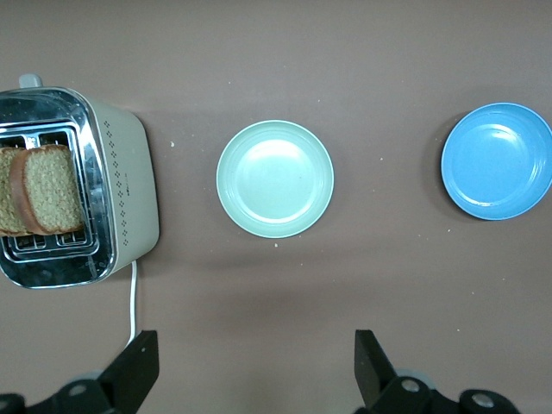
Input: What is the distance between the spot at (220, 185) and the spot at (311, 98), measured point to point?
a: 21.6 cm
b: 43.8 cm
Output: a
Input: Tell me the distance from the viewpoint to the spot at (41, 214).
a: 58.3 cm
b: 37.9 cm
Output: b
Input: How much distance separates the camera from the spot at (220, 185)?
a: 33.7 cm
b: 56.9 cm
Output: b
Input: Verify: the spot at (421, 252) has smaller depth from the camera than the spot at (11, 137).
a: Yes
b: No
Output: b
